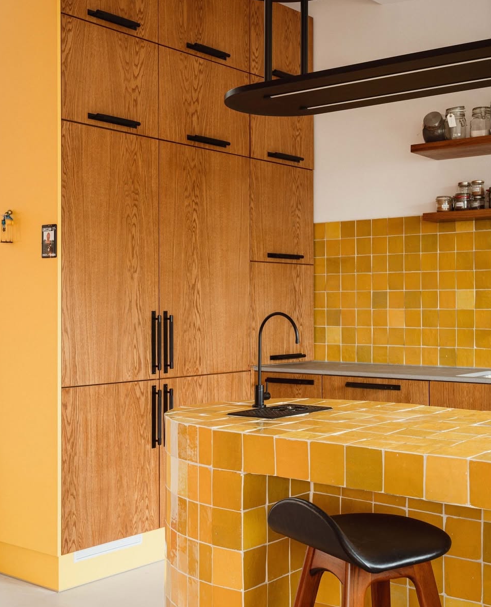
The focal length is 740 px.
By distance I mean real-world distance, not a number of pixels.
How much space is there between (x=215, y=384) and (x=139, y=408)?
58 cm

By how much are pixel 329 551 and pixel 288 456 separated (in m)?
0.36

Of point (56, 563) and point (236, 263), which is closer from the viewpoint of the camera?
point (56, 563)

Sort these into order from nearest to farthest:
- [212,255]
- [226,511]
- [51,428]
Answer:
[226,511] → [51,428] → [212,255]

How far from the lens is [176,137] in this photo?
151 inches

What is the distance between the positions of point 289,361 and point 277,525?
9.31 ft

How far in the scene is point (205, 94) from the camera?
402 cm

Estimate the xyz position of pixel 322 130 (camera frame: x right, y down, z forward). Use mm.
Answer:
(501, -1129, 4837)

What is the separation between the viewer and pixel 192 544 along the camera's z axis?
7.02 ft

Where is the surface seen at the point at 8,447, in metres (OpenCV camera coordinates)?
(-1.12, 0.68, 3.45)

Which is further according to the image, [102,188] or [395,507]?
[102,188]

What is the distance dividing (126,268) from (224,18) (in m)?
1.63

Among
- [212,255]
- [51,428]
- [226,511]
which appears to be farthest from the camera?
[212,255]

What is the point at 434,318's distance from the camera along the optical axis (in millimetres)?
4316

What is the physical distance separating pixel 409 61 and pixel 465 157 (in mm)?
2112

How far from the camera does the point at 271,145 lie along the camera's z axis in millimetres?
4510

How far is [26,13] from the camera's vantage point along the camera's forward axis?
3.40 metres

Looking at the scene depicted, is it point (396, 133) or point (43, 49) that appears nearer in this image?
point (43, 49)

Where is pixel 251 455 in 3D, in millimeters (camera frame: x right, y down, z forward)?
(16, 416, 2010)

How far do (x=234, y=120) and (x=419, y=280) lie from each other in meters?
1.43

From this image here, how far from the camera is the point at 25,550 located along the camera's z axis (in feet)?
11.1

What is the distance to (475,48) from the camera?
84.0 inches

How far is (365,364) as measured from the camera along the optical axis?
4.48 meters
